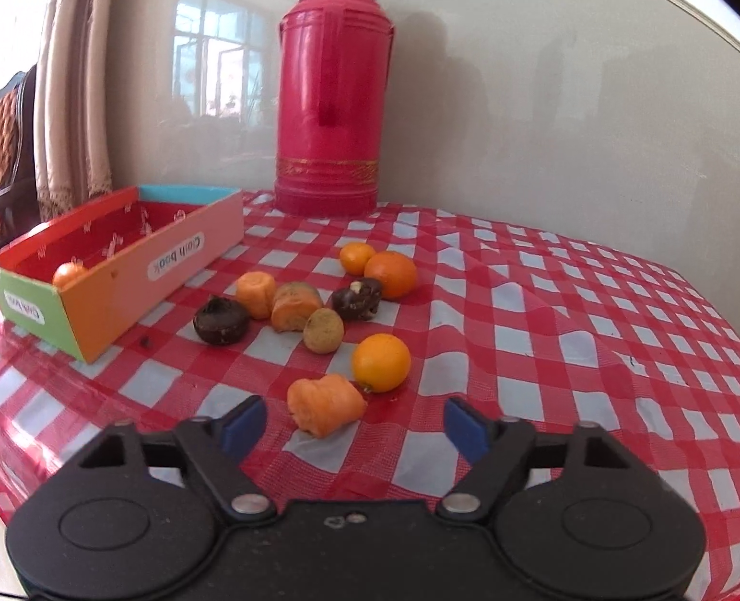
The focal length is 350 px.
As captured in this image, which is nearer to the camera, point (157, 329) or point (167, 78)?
point (157, 329)

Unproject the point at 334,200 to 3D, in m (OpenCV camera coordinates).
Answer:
(-0.045, -0.131, 0.453)

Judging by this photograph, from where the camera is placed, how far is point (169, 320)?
238 millimetres

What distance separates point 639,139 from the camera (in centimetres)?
43.6

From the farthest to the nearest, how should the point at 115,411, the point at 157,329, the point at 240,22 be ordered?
the point at 240,22
the point at 157,329
the point at 115,411

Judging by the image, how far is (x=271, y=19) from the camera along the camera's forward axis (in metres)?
0.46

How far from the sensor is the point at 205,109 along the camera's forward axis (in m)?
0.56

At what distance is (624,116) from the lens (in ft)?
1.40

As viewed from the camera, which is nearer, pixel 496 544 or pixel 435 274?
pixel 496 544

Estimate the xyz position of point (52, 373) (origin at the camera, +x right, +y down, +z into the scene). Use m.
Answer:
(-0.214, 0.047, 0.166)

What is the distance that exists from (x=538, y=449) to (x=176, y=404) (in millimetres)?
178

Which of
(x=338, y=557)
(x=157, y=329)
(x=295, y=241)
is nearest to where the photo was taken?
(x=338, y=557)

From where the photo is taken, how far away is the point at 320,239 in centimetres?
39.6

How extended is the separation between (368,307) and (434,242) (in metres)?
0.18

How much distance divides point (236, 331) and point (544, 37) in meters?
0.60

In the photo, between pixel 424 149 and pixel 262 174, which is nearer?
pixel 424 149

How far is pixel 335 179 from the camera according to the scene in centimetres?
44.3

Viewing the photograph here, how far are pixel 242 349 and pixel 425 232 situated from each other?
0.29 metres

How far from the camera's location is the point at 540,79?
0.44 metres

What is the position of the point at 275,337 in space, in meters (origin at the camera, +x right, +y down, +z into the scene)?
(-0.064, 0.025, 0.235)

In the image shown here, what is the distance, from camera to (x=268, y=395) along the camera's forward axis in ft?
0.62

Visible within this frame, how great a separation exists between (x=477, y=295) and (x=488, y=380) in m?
0.12

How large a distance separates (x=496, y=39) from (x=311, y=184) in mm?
382
